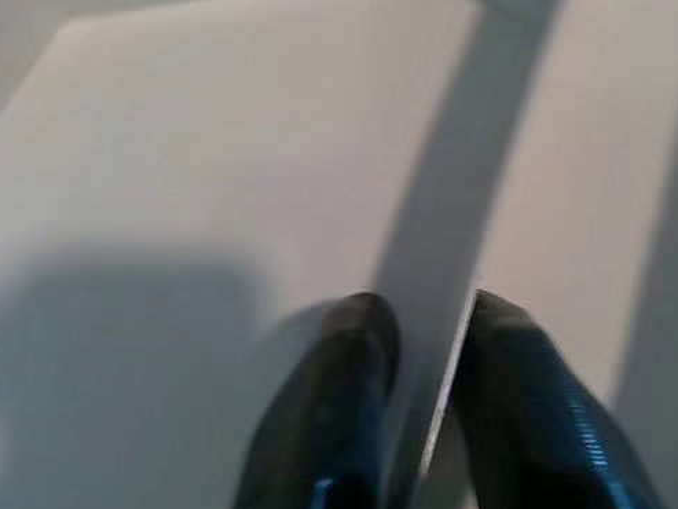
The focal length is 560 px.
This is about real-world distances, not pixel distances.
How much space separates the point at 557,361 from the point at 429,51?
9.2 cm

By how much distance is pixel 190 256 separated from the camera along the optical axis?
135 millimetres

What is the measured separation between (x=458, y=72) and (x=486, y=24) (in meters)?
0.02

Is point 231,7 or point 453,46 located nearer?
point 453,46

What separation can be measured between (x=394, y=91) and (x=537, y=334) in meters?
0.08

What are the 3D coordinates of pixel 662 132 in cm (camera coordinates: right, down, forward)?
(6.5, -2.5, 10.8)

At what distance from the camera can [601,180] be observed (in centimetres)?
10.5

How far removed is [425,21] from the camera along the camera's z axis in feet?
0.47

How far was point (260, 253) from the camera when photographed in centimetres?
12.8

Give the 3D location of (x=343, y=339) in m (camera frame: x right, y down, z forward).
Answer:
(0.001, 0.012, 0.080)

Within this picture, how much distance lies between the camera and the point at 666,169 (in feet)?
0.34

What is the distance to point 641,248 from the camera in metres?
0.10

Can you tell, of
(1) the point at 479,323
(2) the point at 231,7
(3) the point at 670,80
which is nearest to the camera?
(1) the point at 479,323

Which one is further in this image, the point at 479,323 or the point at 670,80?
the point at 670,80

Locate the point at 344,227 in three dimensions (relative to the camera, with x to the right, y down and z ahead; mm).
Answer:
(1, -6, 124)

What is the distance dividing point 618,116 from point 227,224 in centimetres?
8.9

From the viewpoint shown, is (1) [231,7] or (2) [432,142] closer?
(2) [432,142]

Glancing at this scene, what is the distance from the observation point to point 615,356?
0.306 feet

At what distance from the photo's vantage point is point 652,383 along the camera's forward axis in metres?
0.09

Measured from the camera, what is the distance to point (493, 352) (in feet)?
0.24

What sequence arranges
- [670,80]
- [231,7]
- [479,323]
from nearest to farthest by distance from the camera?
[479,323]
[670,80]
[231,7]

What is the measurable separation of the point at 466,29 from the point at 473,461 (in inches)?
4.12

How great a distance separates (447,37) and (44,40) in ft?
0.56
